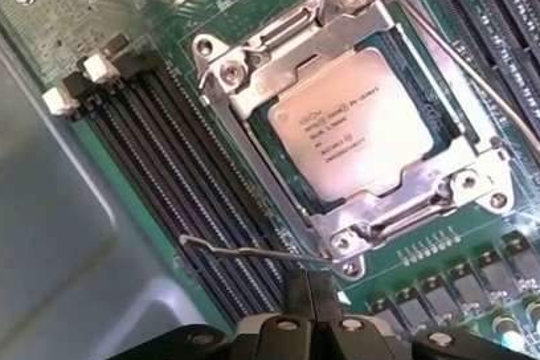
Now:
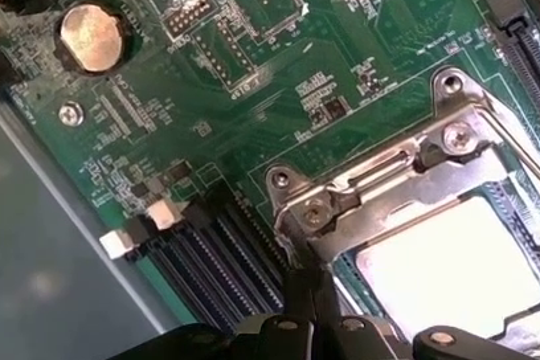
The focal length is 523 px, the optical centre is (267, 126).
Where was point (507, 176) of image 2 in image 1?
[395, 27]
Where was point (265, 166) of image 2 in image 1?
[192, 34]
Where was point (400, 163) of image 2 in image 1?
[304, 19]
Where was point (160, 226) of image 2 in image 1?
[95, 80]
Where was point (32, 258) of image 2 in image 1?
out of view
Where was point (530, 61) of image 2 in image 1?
out of view
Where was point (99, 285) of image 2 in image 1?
[43, 145]
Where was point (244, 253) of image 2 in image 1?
[174, 119]
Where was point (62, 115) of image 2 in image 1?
out of view
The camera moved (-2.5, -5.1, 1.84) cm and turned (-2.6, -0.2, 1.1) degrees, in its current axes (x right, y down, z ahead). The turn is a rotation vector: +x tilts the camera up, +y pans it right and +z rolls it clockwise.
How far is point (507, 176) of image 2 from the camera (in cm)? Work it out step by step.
Match in image 1: (395, 27)
Lens distortion: small
Corrected for the turn = (395, 27) rotated by (2.6, 0.2, -1.1) degrees = (396, 0)
Parallax in y = 0 − 176 = -176 px
Pixels from centre = 0 − 126 = -126 px
Depth = (focal length × move down − pixels from centre × move ahead) / parallax = (523 × (-5.1) − (-126) × 1.84) / (-176) = (-2667.3 − (-231.84)) / (-176) = -2435.46 / (-176) = 13.8 cm
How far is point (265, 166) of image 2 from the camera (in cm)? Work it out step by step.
Match in image 1: (192, 34)
Lens distortion: small
Corrected for the turn = (192, 34) rotated by (2.6, 0.2, -1.1) degrees = (191, 11)
Parallax in y = 11 − 166 = -155 px
Pixels from centre = 11 − 126 = -115 px
Depth = (focal length × move down − pixels from centre × move ahead) / parallax = (523 × (-5.1) − (-115) × 1.84) / (-155) = (-2667.3 − (-211.6)) / (-155) = -2455.7 / (-155) = 15.8 cm
